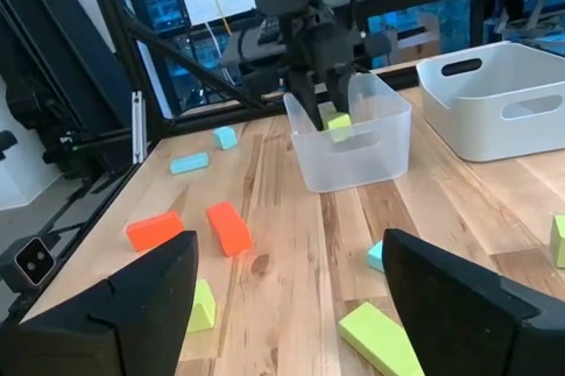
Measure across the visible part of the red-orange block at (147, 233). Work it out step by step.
Physical size ≈ 6.3 cm
Edges: (129, 240), (181, 222)
Apparent size = √((181 − 129)² + (240 − 222)²) = 55 px
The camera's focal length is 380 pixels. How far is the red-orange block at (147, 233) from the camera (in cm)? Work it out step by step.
Distance from the camera = focal length × physical size ÷ apparent size = 380 × 6.3 ÷ 55 = 43.5 cm
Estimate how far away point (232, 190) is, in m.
0.529
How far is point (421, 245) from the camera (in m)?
0.094
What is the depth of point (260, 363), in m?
0.277
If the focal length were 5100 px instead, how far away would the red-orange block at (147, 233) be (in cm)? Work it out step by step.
Distance from the camera = focal length × physical size ÷ apparent size = 5100 × 6.3 ÷ 55 = 584.2 cm
